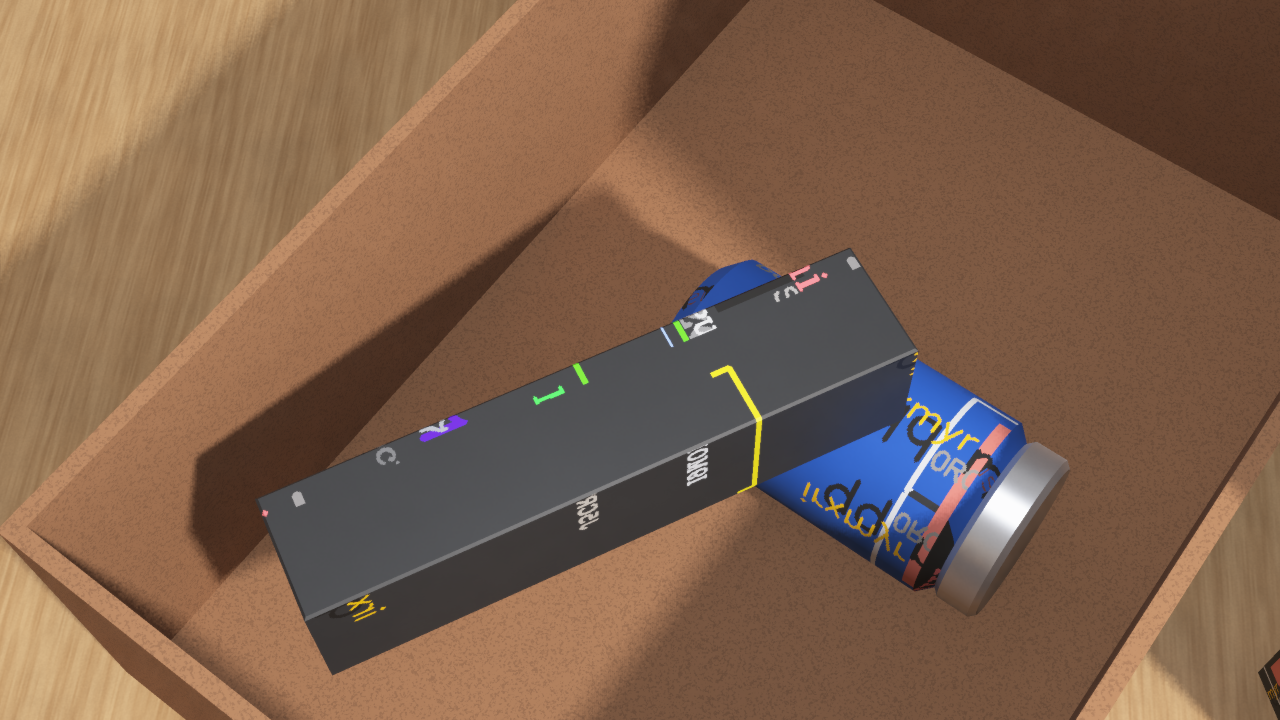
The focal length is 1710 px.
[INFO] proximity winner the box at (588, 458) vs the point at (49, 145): box at (588, 458)
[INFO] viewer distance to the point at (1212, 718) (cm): 54
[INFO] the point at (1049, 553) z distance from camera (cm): 57
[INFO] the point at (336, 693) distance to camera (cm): 55
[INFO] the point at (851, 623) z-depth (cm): 56
